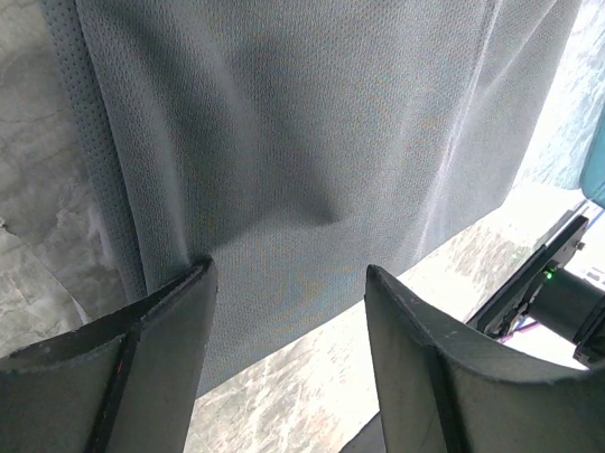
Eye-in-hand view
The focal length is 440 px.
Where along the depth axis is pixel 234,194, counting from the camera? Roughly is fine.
Depth: 6 in.

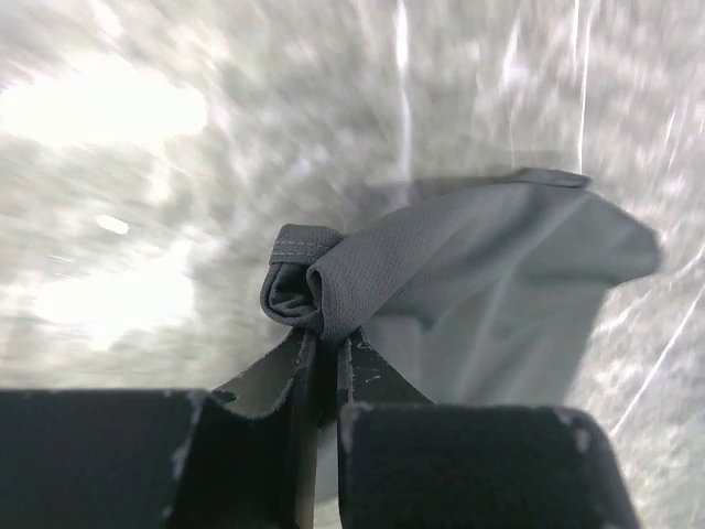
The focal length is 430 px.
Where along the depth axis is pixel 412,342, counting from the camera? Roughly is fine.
Depth: 9 in.

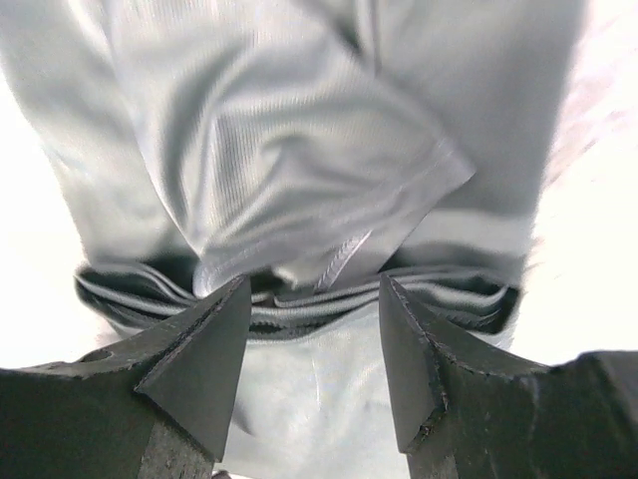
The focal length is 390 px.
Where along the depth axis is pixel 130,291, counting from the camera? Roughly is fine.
Depth: 8 in.

